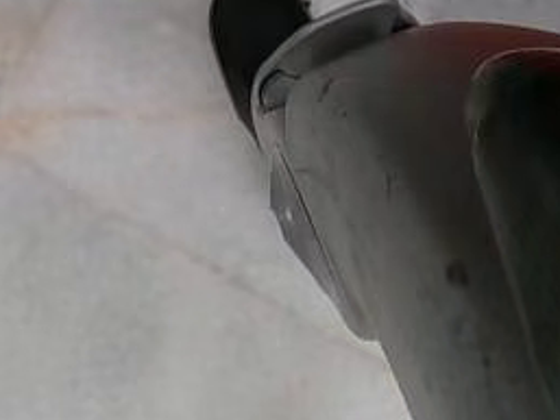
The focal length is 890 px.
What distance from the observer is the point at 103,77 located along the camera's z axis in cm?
60.3

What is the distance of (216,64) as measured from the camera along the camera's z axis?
606 mm

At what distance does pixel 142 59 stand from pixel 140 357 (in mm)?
215

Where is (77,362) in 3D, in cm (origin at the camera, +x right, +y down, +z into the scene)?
(-14.7, 11.1, 64.9)

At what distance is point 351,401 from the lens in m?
0.664

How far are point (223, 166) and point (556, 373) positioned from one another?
0.533 meters

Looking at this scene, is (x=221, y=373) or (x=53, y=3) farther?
(x=221, y=373)

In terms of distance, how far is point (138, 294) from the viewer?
0.640 meters

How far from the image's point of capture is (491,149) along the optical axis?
10.2 centimetres

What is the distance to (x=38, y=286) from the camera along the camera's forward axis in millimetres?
635

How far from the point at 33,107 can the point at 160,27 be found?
106 millimetres

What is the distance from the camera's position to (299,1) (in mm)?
591

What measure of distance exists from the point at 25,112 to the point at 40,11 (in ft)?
0.236

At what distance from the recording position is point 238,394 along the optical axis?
2.164 feet

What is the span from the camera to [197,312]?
0.644 m

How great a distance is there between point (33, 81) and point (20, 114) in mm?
25

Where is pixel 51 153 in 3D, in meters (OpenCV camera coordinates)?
(-0.161, -0.039, 0.614)

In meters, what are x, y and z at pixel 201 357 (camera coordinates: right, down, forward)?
(-0.057, 0.105, 0.652)

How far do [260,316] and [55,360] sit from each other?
0.152m
